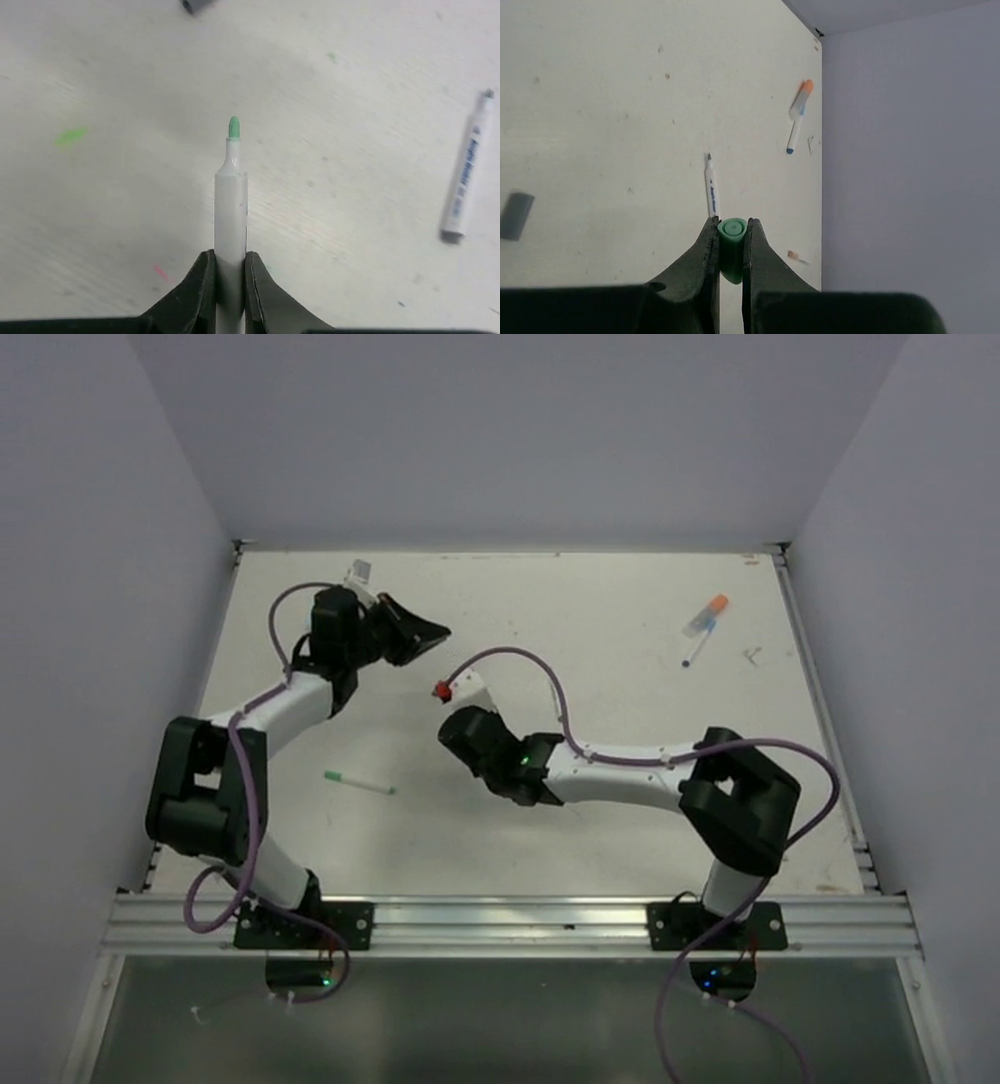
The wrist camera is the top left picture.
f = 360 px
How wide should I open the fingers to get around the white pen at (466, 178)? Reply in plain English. My estimate is 0.018 meters.
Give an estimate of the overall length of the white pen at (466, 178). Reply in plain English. About 0.116 meters.
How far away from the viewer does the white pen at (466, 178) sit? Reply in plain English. Looks like 0.245 meters.
